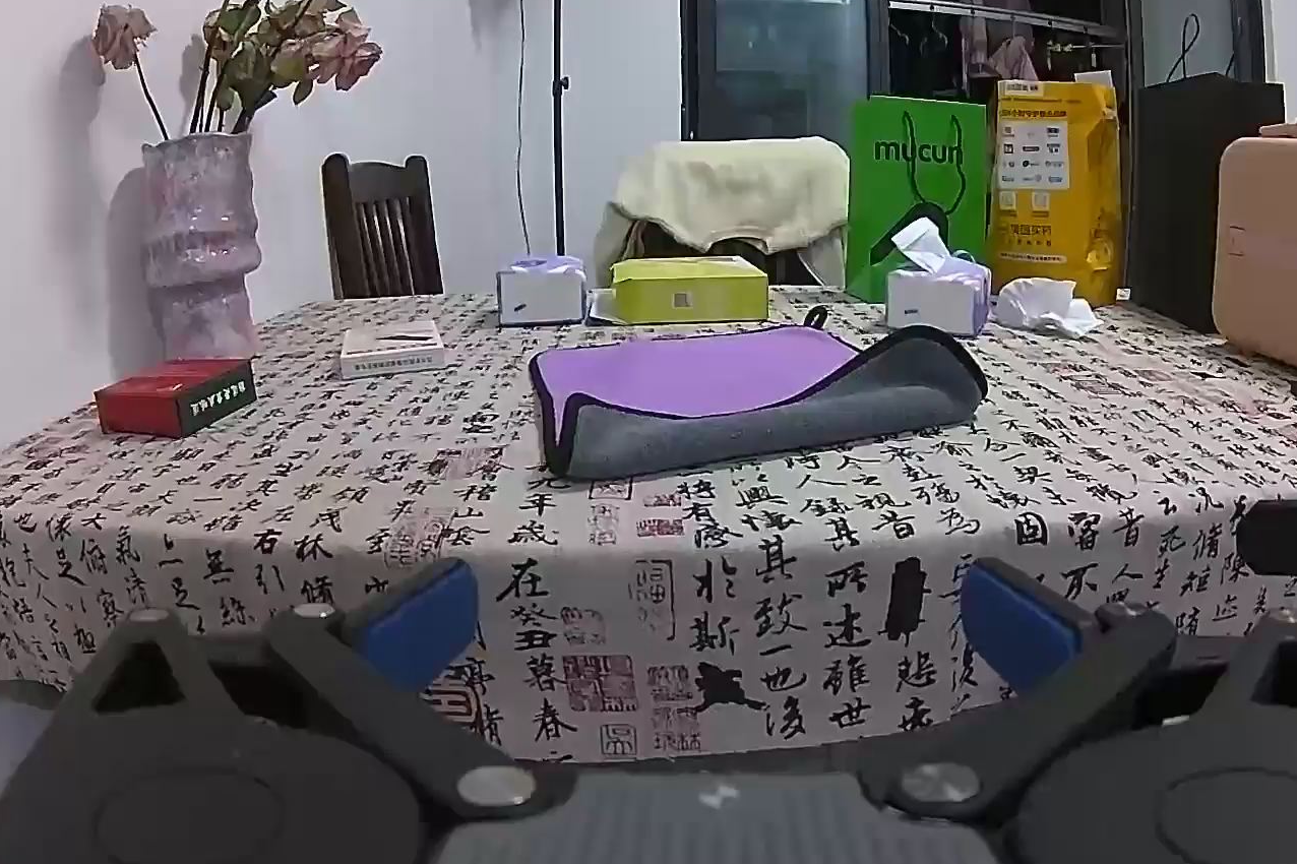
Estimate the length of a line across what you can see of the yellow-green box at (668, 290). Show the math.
True size ≈ 17.7 cm
Edges: (610, 292), (769, 288)
Size in the image = sqrt((769 - 610)^2 + (292 - 288)^2) = 159 px
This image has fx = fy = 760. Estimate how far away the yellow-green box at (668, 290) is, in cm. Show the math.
Distance = focal length * true size / size in the image = 760 * 17.7 / 159 = 84.6 cm
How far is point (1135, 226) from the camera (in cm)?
100.0
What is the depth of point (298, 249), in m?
1.04
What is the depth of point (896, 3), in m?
2.91
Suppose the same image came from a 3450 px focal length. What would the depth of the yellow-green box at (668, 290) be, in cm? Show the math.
Distance = focal length * true size / size in the image = 3450 * 17.7 / 159 = 384.1 cm
